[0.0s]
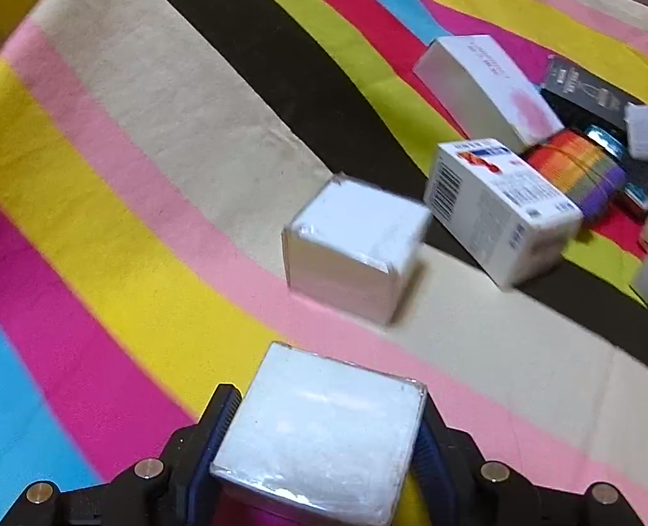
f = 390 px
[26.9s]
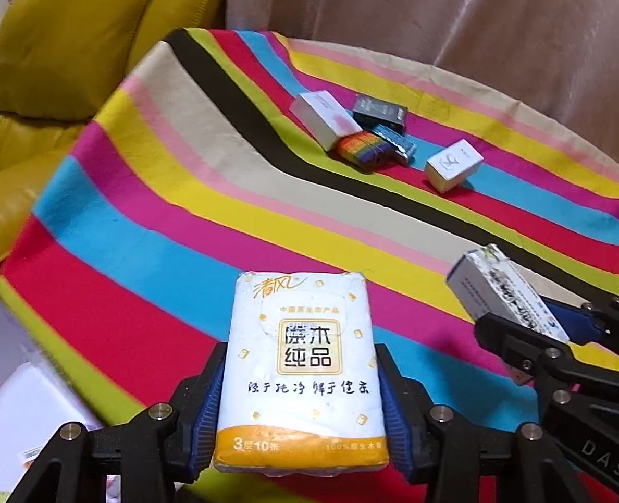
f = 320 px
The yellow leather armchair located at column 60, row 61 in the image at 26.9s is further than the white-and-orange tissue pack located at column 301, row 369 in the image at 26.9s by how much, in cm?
23 cm.

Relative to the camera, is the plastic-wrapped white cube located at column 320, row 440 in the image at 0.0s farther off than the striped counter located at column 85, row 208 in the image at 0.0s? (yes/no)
No.

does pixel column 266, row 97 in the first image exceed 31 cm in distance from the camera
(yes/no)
No.

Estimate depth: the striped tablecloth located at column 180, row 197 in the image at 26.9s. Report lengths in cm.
31 cm.

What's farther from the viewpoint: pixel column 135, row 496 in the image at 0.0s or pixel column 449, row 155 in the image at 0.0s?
Pixel column 449, row 155 in the image at 0.0s.

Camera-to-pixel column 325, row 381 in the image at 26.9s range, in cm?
10 cm.

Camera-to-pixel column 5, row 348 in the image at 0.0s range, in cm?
13 cm.

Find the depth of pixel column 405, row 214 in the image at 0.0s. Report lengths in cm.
15 cm.

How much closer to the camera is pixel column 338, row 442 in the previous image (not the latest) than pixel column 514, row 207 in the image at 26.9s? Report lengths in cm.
34 cm.

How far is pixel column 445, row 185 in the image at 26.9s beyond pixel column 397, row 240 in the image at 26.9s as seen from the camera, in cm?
9 cm.

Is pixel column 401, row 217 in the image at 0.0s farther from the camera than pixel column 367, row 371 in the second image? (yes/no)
Yes.

